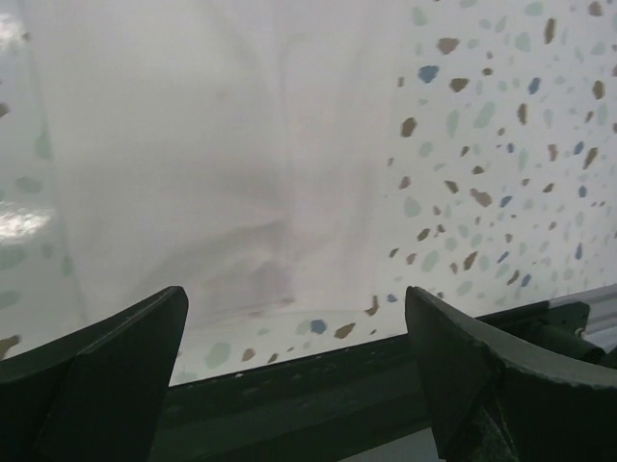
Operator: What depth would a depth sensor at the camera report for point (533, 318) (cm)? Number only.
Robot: 41.6
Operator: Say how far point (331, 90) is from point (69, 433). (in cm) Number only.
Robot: 22.8
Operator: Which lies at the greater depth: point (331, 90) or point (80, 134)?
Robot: point (331, 90)
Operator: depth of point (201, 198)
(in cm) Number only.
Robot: 23.1
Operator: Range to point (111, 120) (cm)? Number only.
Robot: 20.0
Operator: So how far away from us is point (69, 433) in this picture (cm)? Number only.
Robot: 7.7
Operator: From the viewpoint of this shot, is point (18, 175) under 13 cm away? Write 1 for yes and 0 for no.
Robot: 0
